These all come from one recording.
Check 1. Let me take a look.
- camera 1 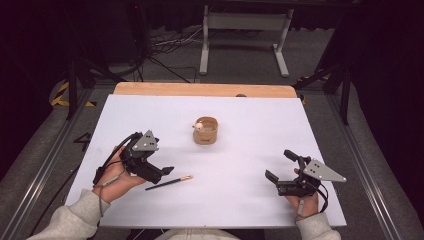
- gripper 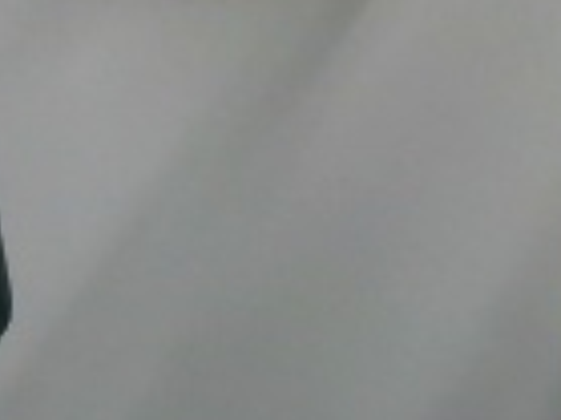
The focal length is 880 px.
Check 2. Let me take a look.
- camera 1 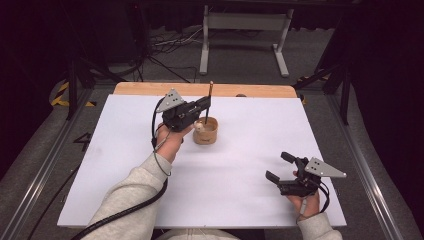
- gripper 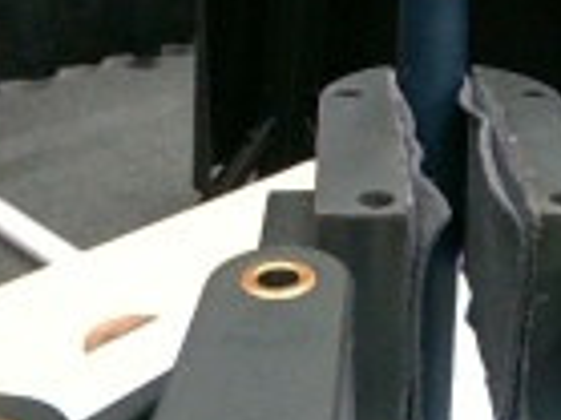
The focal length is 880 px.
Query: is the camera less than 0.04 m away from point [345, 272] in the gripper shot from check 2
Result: no
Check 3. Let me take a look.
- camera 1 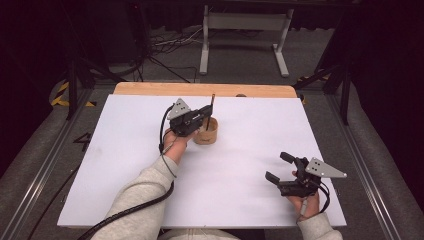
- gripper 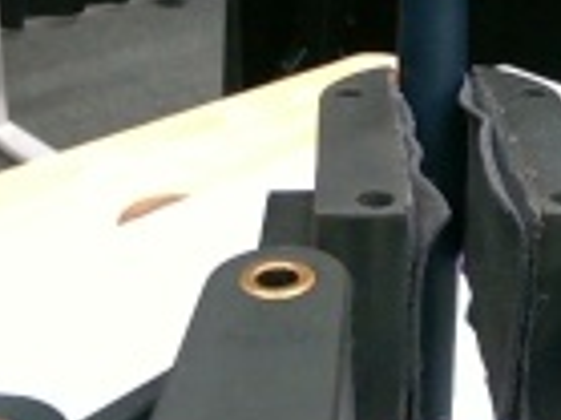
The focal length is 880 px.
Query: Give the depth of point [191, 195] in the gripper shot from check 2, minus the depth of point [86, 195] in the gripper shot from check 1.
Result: 1.694 m
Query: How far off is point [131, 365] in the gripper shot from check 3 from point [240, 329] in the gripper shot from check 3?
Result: 0.227 m
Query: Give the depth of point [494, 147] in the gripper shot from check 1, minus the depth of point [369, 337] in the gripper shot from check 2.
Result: 0.135 m
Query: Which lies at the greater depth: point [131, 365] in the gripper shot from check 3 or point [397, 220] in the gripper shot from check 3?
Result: point [131, 365] in the gripper shot from check 3
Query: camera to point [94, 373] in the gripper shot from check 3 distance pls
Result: 0.283 m
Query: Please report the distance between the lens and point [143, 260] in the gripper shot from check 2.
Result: 0.506 m
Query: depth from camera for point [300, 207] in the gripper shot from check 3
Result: 0.096 m
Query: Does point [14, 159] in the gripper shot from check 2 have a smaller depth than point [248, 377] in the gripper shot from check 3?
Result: no
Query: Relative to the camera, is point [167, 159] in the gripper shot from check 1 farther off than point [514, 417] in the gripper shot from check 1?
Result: yes
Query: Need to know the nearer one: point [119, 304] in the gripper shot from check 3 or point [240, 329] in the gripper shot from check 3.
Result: point [240, 329] in the gripper shot from check 3
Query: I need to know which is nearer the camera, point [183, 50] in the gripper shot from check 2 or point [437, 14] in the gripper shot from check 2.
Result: point [437, 14] in the gripper shot from check 2
